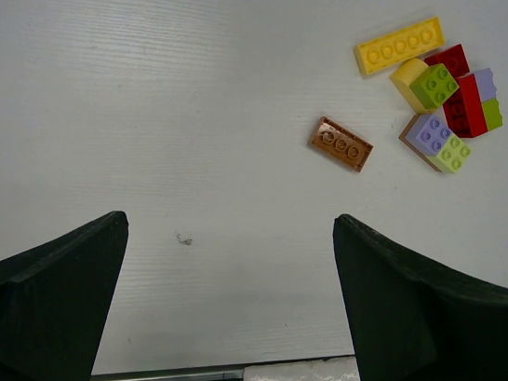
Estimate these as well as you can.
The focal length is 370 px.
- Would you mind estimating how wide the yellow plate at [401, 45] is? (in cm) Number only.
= 3.0
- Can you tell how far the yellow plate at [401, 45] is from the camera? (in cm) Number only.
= 37.0
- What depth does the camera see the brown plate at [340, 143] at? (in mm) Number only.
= 374
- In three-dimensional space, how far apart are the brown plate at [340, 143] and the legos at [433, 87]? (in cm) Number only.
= 10.2
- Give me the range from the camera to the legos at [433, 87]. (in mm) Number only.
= 348
